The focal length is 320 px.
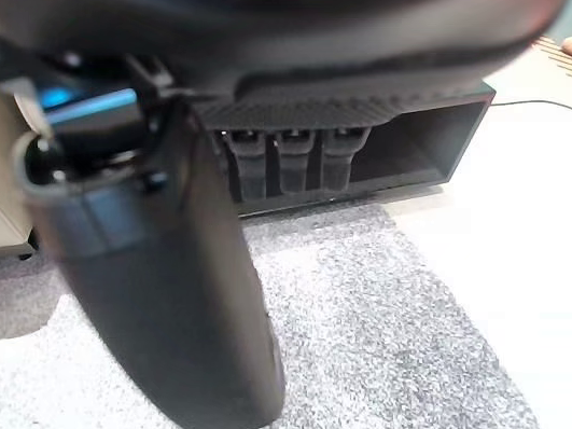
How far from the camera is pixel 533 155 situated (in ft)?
2.542

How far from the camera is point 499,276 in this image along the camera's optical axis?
0.552 meters

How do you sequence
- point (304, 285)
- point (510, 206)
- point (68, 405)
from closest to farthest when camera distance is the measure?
point (68, 405) < point (304, 285) < point (510, 206)

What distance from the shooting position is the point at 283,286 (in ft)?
1.716

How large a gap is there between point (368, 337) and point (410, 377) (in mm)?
68

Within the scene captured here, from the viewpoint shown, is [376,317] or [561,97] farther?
[561,97]

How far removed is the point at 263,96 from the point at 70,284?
0.052 meters

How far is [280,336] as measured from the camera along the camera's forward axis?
46.8 centimetres

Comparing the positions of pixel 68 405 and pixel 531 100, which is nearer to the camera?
pixel 68 405

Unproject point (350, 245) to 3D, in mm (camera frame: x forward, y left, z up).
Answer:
(585, -112, -54)

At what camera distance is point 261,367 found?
9.1 cm

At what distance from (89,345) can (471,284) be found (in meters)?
0.584

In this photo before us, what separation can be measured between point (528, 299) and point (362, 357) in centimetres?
28.2

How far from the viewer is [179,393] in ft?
0.254

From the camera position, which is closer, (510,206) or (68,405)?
(68,405)

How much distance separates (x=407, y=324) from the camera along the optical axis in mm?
486

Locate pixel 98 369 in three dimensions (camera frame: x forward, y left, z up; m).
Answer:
(0.425, 0.255, -0.210)

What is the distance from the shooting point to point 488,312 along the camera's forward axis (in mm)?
507

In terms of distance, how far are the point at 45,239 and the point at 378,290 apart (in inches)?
20.37

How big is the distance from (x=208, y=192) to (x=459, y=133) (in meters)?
0.661

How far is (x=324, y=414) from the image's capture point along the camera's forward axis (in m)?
0.404

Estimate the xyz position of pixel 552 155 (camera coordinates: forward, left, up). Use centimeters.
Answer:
(77.5, -59.0, 13.1)

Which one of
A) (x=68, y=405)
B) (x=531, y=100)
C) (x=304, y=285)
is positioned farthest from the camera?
(x=531, y=100)
